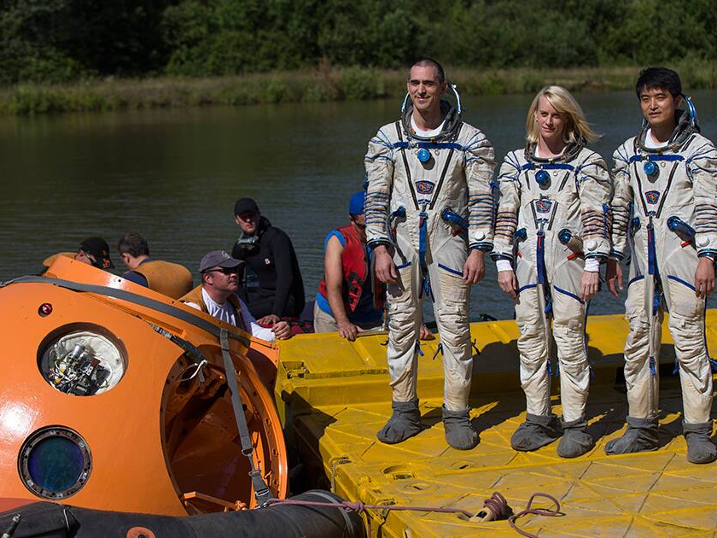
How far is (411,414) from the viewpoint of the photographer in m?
6.53

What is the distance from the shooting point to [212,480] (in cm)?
627

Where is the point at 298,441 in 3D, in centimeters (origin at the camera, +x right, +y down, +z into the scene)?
(-38, 108, 699)

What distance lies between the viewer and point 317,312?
8.81m

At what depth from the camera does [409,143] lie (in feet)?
20.5

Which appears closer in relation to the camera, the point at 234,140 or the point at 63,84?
the point at 234,140

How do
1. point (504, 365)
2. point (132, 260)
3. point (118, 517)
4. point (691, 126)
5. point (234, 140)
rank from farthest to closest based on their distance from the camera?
point (234, 140), point (132, 260), point (504, 365), point (691, 126), point (118, 517)

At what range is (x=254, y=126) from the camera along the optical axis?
33.1 metres

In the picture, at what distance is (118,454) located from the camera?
5.09 meters

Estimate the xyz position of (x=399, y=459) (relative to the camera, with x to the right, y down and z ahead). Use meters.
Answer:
(0.23, 1.06, 6.18)

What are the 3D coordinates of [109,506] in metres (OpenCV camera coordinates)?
(-1.13, 1.08, 5.02)

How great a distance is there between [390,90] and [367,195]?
124 ft

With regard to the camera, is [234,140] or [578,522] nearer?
[578,522]

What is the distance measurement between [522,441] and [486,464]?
288 millimetres

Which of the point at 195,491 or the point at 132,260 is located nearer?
the point at 195,491

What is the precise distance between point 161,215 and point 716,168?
44.7ft

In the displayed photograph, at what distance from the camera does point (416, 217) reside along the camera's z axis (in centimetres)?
622

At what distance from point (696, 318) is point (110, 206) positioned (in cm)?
1508

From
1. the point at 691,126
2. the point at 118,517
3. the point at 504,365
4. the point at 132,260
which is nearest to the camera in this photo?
the point at 118,517

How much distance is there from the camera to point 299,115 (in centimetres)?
3686

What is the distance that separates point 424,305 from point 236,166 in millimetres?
11867

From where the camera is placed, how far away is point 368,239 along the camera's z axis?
20.5ft

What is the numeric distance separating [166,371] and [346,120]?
28783 mm
